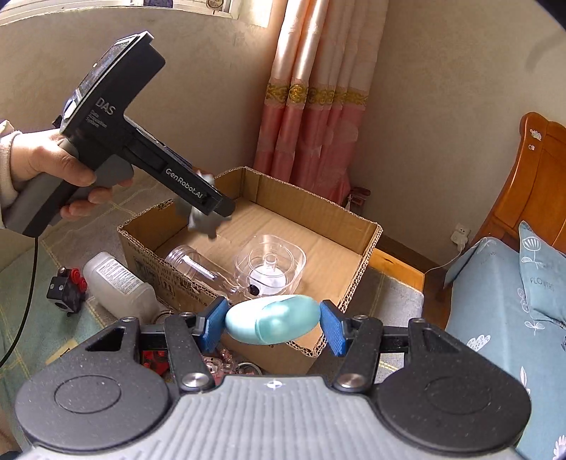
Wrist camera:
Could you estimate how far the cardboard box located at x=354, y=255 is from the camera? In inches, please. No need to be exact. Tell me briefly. The depth is 16 inches.
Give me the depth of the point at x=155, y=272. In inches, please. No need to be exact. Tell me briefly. 10 inches.
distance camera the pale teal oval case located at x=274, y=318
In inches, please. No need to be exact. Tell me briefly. 5 inches from the camera.
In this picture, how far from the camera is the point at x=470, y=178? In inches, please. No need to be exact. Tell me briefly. About 38 inches.
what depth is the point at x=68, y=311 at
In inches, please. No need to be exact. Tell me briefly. 10 inches from the camera.
